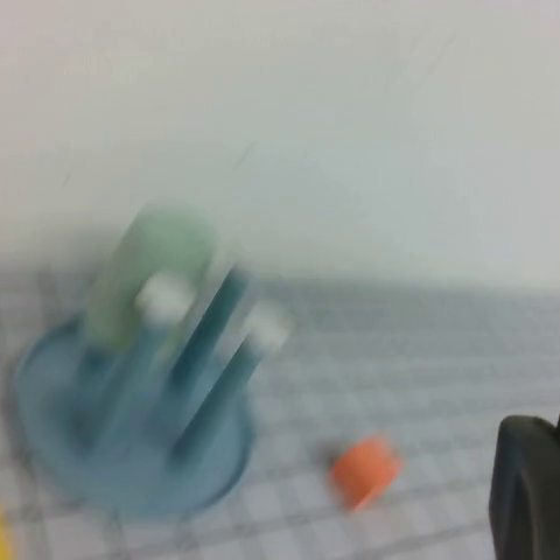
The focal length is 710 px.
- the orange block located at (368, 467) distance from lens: 61.7 cm
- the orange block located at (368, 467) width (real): 5.7 cm
